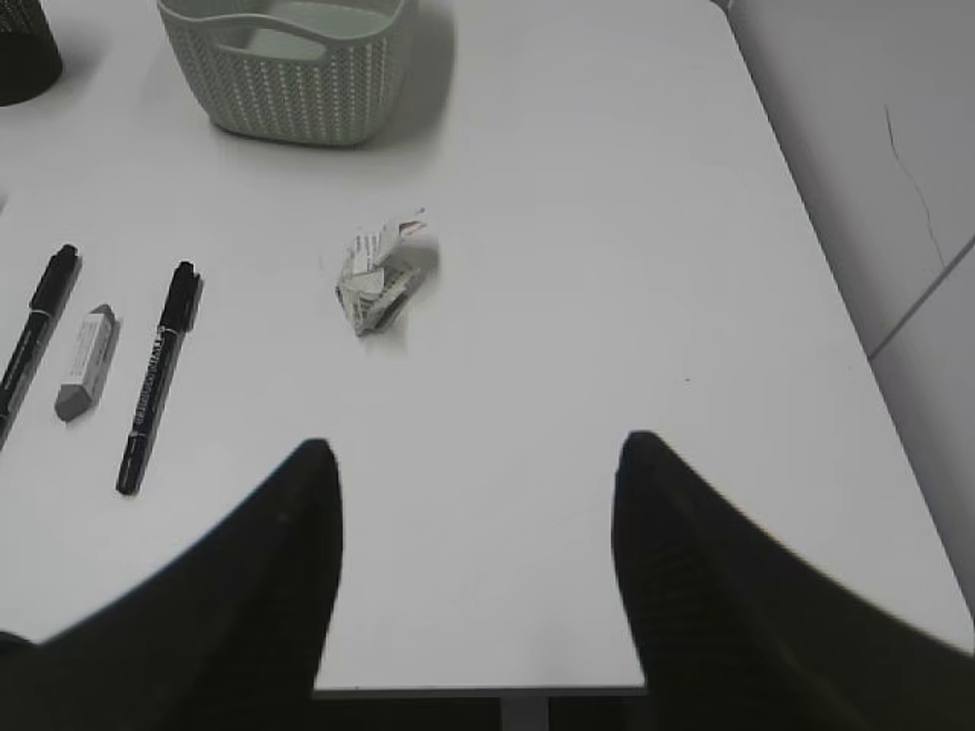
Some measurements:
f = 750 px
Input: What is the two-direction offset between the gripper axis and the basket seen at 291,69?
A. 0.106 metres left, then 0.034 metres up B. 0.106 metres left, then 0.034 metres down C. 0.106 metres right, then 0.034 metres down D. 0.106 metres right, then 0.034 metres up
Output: A. 0.106 metres left, then 0.034 metres up
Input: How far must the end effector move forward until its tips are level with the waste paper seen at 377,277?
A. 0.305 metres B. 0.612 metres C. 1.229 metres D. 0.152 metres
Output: A. 0.305 metres
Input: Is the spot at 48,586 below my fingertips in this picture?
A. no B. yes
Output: B. yes
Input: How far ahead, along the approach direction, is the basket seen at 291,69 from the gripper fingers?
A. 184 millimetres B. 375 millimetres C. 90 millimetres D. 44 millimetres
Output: B. 375 millimetres
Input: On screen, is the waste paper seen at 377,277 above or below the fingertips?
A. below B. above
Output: B. above
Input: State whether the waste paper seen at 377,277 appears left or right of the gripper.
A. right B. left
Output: B. left
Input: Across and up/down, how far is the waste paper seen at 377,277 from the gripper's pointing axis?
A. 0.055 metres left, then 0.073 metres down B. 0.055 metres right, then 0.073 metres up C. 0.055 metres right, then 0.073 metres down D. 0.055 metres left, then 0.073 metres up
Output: A. 0.055 metres left, then 0.073 metres down
